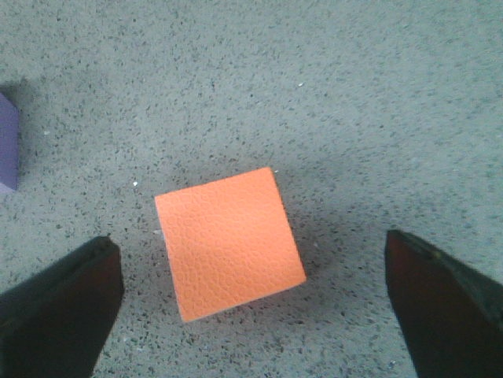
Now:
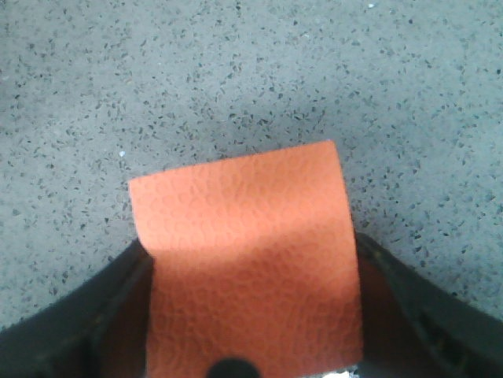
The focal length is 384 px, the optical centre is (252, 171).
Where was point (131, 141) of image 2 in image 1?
[142, 174]
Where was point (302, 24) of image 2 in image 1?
[256, 96]
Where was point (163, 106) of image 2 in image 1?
[163, 151]
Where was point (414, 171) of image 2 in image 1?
[331, 190]
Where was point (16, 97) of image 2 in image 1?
[56, 145]
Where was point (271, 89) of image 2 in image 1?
[237, 138]
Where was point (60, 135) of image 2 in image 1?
[90, 172]
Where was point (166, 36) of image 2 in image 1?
[163, 104]
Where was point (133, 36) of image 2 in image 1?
[140, 104]
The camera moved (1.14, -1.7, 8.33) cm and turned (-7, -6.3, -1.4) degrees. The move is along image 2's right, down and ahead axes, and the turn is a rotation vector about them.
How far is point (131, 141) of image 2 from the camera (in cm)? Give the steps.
Same point in image 1: (142, 174)
Lens distortion: small
Corrected for the turn = (142, 174) rotated by (7, 6.3, 1.4) degrees = (186, 125)
Shift in x = 186 - 131 = 55 px
Pixels from centre = 186 - 252 = -66 px
Depth = (focal length × move right - pixels from centre × move ahead) / shift = (384 × 1.14 - (-66) × 8.33) / 55 = (437.76 - (-549.78)) / 55 = 987.54 / 55 = 18.0 cm
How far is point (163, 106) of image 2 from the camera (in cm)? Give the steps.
Same point in image 1: (163, 151)
Lens distortion: small
Corrected for the turn = (163, 151) rotated by (7, 6.3, 1.4) degrees = (207, 103)
Shift in x = 207 - 163 = 44 px
Pixels from centre = 207 - 252 = -45 px
Depth = (focal length × move right - pixels from centre × move ahead) / shift = (384 × 1.14 - (-45) × 8.33) / 44 = (437.76 - (-374.85)) / 44 = 812.61 / 44 = 18.5 cm
